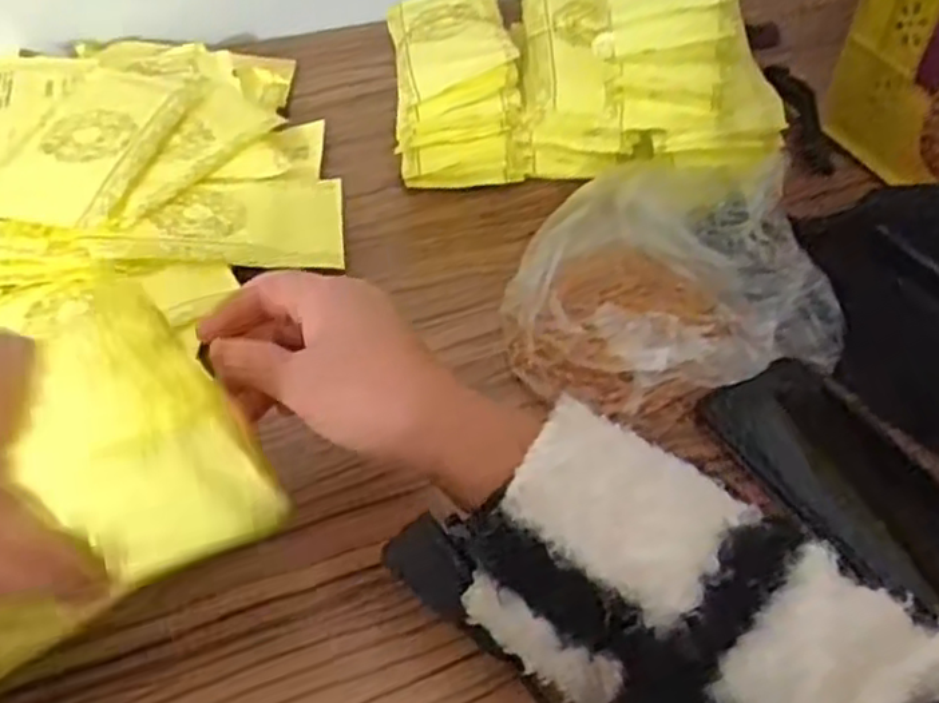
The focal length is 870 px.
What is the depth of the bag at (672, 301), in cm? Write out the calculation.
Edges: (500, 313), (843, 315)
Actual span ≈ 20.5 cm
Apparent span = √((843 - 500)² + (315 - 313)²) = 343 px
Distance = focal length × actual span / apparent span = 870 × 20.5 / 343 = 52.0 cm
